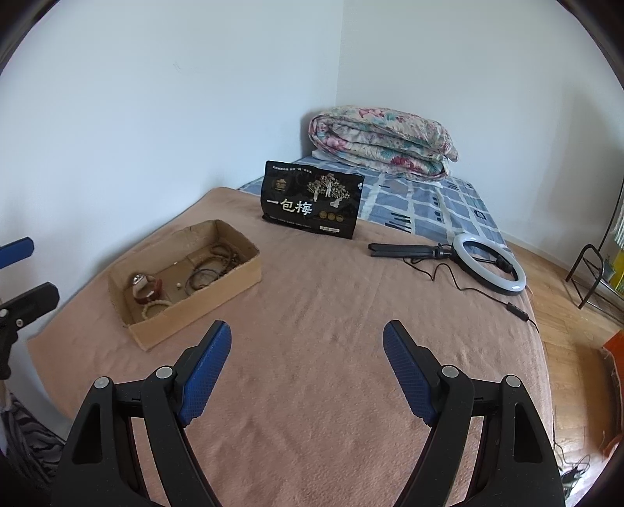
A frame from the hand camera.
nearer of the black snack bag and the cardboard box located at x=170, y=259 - the cardboard box
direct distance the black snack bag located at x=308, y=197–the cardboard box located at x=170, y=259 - 13 inches
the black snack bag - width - 6 inches
